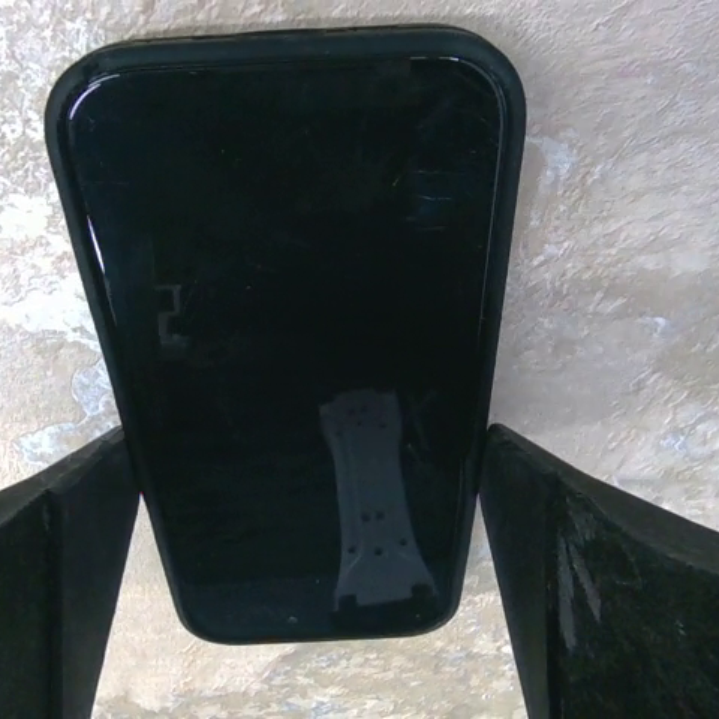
> From the tips of the fingers, how far forward along the approach axis is the phone @ (286,164) in millimetres?
12 millimetres from the fingertips.
> What's the left-right separation from the fingertips to the phone @ (286,164) in millimetres?
For the phone @ (286,164): 3 millimetres to the left.
